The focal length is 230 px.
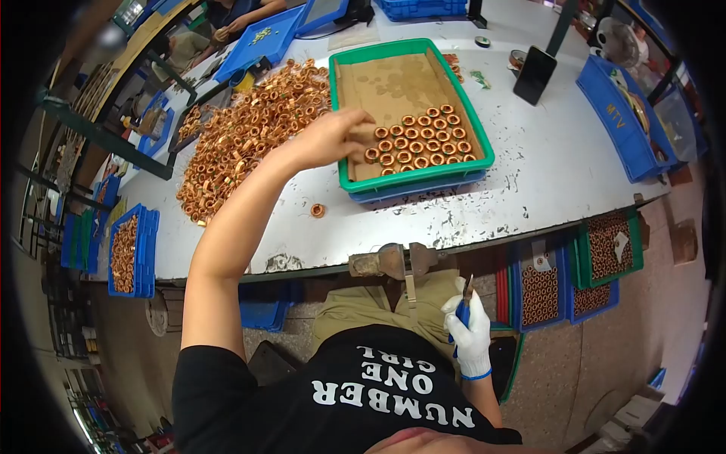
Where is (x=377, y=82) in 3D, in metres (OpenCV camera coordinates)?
(0.021, -0.317, 0.438)

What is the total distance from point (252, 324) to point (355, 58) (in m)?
1.067

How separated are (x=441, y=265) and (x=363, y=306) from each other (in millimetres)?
242

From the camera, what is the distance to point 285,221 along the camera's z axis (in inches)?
18.70

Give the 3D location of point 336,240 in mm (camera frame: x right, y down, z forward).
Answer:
(-59, 26, 442)

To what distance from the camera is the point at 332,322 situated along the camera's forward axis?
57.9cm

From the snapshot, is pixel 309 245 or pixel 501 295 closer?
pixel 309 245

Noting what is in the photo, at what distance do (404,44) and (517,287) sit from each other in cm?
89.9

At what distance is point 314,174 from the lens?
493mm

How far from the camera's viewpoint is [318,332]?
57.4 centimetres

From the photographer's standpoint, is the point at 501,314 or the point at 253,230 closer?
the point at 253,230

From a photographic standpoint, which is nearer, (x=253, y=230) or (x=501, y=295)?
(x=253, y=230)

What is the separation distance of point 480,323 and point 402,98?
43.9 cm

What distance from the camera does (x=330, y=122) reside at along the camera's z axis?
0.278 m

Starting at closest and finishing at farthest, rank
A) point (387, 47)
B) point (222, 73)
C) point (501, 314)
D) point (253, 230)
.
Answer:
point (253, 230) → point (387, 47) → point (222, 73) → point (501, 314)

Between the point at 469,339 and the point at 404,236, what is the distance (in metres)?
0.214

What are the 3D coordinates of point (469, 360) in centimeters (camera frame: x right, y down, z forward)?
(15.7, 20.5, 28.9)

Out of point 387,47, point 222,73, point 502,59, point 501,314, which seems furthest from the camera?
point 501,314

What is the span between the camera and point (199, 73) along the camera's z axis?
817 millimetres

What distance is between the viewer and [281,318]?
94.6 centimetres

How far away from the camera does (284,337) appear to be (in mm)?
1160

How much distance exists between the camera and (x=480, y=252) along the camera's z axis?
103.8 centimetres

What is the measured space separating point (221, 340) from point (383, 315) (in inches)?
16.88
